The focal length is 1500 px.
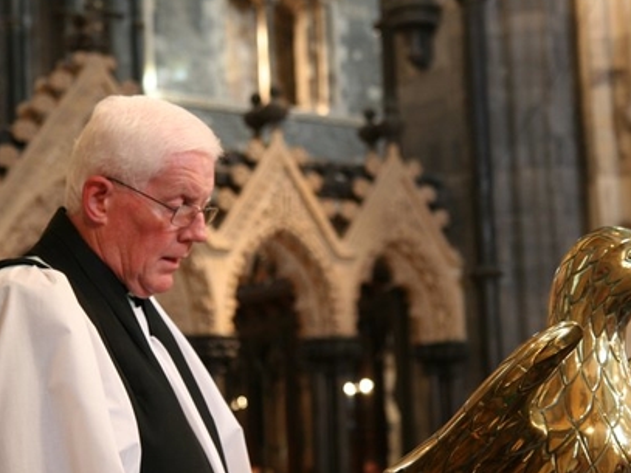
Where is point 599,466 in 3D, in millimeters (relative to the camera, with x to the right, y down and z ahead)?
(338, 273, 1791)

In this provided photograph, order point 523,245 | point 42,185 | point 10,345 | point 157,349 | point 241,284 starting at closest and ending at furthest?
point 10,345
point 157,349
point 42,185
point 523,245
point 241,284

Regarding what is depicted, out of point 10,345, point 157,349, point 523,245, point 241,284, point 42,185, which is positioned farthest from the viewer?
point 241,284

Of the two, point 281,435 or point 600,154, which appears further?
point 281,435

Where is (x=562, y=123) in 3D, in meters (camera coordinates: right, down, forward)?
(1.39, -0.64, 8.53)

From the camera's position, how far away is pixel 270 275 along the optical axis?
10.7 m

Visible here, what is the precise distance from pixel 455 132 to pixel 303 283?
4.52 ft

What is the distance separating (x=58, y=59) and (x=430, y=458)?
11389mm

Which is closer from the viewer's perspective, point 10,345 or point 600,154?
point 10,345

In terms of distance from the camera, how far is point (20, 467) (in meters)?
1.85

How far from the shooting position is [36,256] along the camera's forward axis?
2.17 meters

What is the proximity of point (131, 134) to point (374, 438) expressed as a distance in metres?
8.13

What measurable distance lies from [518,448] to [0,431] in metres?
0.64

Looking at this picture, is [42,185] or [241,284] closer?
[42,185]

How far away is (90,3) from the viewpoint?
8060mm

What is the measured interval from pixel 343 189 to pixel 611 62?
1.69m

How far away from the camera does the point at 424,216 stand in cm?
827

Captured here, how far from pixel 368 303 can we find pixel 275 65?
356 inches

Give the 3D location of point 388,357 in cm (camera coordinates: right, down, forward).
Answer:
(58, 96, 1198)

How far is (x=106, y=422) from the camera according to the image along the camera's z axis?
1.88 metres

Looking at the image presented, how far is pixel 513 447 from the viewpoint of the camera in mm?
1803

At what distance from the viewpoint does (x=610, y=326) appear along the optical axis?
6.34 ft

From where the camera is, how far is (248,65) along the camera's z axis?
1780 cm
